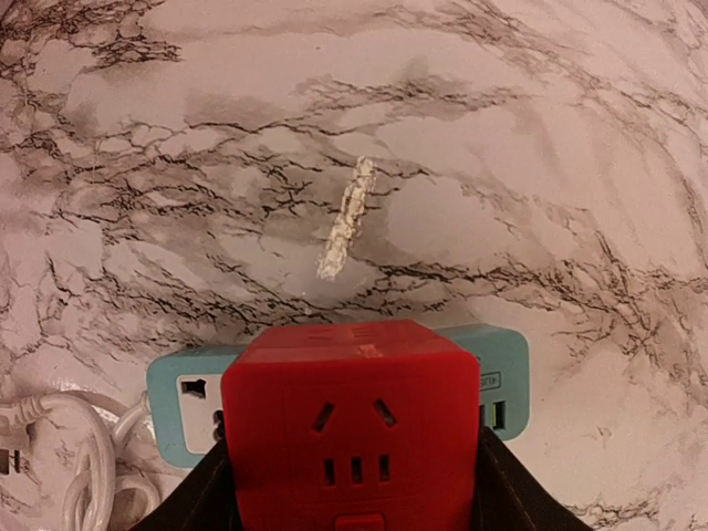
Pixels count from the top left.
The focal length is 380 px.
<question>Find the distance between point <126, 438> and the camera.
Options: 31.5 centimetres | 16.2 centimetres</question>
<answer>16.2 centimetres</answer>
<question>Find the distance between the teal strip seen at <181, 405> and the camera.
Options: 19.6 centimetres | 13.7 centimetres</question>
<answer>13.7 centimetres</answer>
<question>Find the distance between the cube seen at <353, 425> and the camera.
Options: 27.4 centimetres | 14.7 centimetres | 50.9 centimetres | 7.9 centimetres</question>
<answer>7.9 centimetres</answer>
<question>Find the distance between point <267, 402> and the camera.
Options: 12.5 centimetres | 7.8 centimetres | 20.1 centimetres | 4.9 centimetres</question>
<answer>7.8 centimetres</answer>
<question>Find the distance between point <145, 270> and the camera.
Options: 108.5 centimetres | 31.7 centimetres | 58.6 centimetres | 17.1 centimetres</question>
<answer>17.1 centimetres</answer>
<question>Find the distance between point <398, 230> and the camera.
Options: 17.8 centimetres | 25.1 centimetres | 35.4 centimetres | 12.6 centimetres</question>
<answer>17.8 centimetres</answer>
